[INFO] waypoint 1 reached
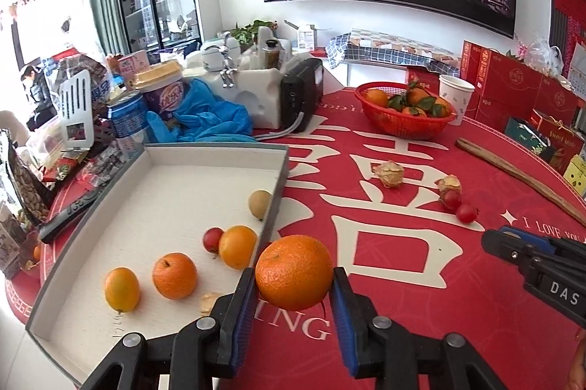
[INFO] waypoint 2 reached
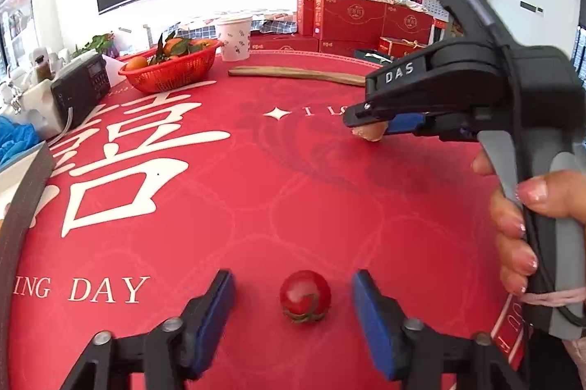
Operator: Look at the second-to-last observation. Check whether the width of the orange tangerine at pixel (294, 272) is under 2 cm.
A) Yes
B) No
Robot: B) No
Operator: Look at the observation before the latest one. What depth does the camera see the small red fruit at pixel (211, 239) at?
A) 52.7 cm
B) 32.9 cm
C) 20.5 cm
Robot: C) 20.5 cm
